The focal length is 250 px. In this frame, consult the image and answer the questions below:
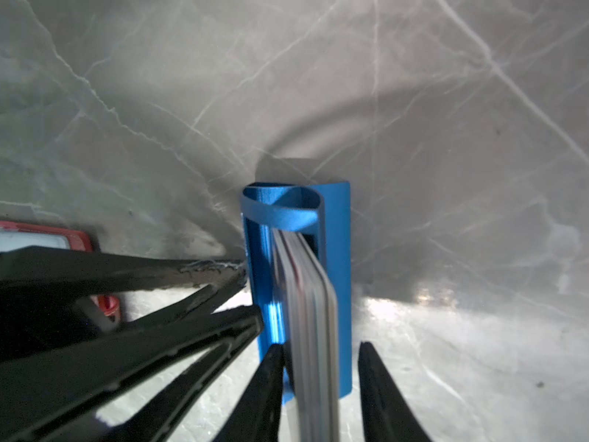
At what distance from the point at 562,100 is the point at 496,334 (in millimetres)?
88

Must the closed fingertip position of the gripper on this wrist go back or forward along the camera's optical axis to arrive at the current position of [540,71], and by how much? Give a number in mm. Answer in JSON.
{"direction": "back", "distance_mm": 21}

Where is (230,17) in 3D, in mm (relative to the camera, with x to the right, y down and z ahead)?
(-26, -78, 102)

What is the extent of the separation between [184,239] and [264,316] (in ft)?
0.203

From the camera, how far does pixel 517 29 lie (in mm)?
74

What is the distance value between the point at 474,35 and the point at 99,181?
0.622 ft

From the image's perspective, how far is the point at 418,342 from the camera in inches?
4.46

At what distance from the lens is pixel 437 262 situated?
0.334 ft

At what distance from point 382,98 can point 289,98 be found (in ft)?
0.124

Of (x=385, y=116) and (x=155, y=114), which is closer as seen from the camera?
(x=385, y=116)

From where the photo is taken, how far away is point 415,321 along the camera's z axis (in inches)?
4.38

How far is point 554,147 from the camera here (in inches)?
3.11

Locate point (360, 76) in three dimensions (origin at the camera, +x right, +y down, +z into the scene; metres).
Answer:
(0.026, -0.052, 0.093)

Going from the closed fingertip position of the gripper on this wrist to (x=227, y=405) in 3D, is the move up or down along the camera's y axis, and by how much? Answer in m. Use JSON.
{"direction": "down", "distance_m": 0.065}

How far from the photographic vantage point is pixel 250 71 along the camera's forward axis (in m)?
0.106

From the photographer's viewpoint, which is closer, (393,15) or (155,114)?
(393,15)

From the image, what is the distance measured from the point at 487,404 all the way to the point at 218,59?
0.626 feet

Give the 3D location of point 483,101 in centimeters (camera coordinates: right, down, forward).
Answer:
(6.8, -4.0, 8.2)

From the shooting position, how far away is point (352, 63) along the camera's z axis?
9.3 cm

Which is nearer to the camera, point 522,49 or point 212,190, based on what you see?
point 522,49

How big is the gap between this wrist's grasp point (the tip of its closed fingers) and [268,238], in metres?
0.047

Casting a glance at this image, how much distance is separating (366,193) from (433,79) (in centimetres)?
4.6

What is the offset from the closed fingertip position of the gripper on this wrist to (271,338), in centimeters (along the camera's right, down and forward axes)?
(-1.9, 0.3, 2.2)

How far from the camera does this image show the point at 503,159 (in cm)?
8.5

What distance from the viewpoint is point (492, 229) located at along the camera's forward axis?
9.2 centimetres
